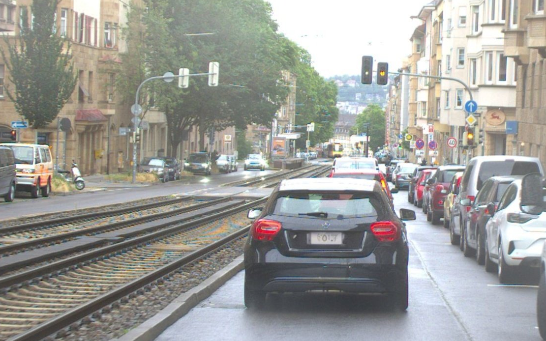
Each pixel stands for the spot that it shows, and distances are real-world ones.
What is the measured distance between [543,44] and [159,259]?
40.2 m

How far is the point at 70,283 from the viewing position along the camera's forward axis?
75.0 feet

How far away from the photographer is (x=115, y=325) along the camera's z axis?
1693cm

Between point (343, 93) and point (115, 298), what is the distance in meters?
5.20

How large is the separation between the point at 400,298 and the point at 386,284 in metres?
0.23

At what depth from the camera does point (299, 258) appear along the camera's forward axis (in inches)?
680

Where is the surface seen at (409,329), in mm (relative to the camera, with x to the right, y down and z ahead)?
(1373, 1584, 16821)

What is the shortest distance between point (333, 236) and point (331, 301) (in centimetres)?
67

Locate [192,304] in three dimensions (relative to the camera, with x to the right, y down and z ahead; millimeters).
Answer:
(-918, 1522, 19310)

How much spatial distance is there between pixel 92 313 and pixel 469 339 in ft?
15.6

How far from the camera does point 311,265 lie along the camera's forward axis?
56.7 feet

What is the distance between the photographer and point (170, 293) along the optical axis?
21.5m

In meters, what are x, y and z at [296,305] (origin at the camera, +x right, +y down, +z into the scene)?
(0.25, 1.40, 17.53)

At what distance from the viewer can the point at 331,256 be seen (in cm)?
1709

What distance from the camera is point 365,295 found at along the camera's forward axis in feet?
56.2

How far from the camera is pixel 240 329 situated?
54.7 feet

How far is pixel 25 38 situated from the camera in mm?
73102
